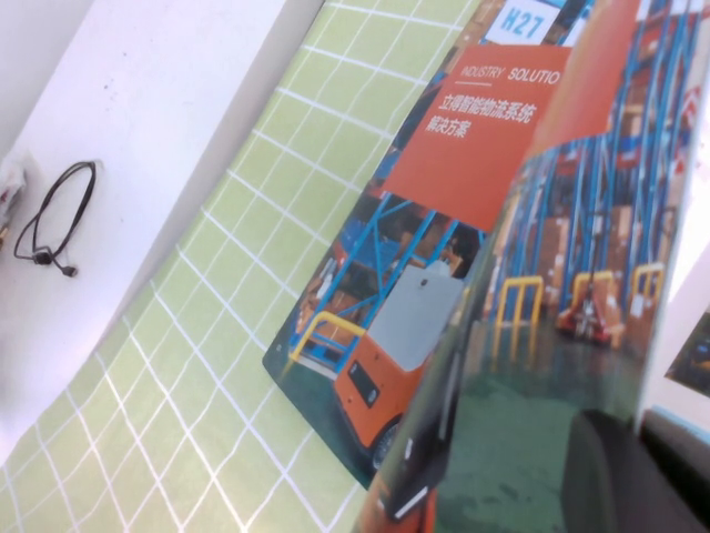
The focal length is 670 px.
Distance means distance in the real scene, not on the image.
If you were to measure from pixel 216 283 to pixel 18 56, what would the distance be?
812 millimetres

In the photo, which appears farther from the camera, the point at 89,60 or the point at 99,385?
the point at 89,60

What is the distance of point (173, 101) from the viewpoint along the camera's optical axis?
2.240 ft

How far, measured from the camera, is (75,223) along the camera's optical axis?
75.2 centimetres

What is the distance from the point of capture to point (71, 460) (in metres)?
0.561

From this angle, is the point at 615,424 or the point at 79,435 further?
the point at 79,435

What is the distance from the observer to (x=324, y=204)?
42.6 cm

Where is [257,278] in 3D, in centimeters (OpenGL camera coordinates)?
(-6.5, 0.2, -45.3)

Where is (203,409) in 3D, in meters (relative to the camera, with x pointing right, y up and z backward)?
(-0.101, -0.086, -0.455)

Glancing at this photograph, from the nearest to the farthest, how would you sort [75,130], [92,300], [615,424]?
[615,424] → [92,300] → [75,130]

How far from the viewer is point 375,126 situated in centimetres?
41.6

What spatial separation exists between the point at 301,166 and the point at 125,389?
0.232 meters

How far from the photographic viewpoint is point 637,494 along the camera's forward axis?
0.088 m

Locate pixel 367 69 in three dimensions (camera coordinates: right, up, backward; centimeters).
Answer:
(0.9, 14.0, -44.5)

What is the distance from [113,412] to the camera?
1.764 ft

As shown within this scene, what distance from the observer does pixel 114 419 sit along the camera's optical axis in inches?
20.97

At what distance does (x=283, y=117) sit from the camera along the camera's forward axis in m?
0.505

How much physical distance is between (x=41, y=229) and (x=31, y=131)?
29.9 centimetres

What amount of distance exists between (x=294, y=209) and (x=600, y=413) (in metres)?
0.355

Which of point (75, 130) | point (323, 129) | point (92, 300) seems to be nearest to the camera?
point (323, 129)

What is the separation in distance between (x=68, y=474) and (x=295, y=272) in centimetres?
29.1

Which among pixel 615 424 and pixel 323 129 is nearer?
pixel 615 424

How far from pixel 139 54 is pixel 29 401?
0.420m
